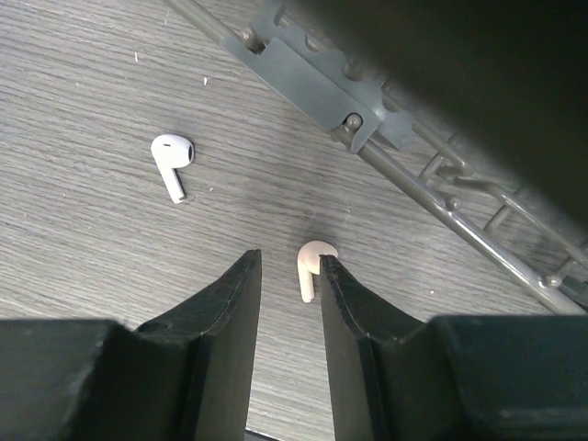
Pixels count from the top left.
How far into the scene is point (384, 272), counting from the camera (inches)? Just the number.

6.7

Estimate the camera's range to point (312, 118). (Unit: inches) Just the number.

3.2

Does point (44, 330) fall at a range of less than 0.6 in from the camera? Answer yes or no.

no

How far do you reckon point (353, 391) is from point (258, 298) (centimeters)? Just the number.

8.1

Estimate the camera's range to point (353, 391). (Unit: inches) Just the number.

2.6

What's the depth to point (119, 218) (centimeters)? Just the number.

18.1

